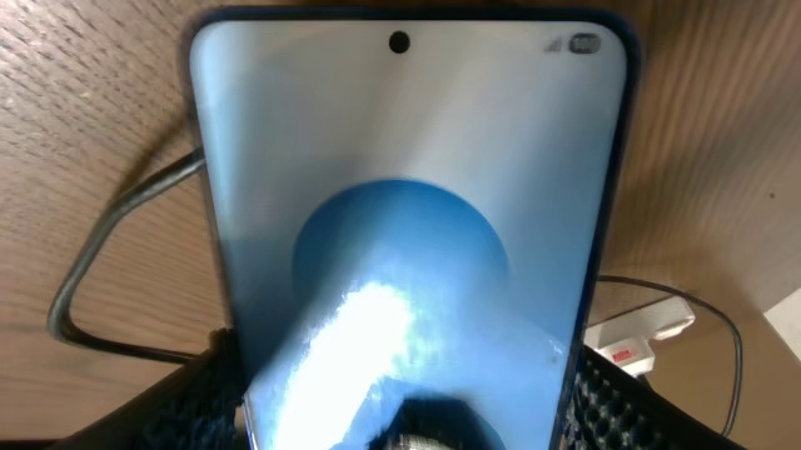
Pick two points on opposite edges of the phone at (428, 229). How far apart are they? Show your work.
True size ≈ 7.1 cm
Edges: (214, 229), (605, 229)
Size in pixels = 605 - 214 = 391 px
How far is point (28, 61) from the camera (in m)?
0.088
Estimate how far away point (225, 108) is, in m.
0.063
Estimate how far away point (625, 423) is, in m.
0.075
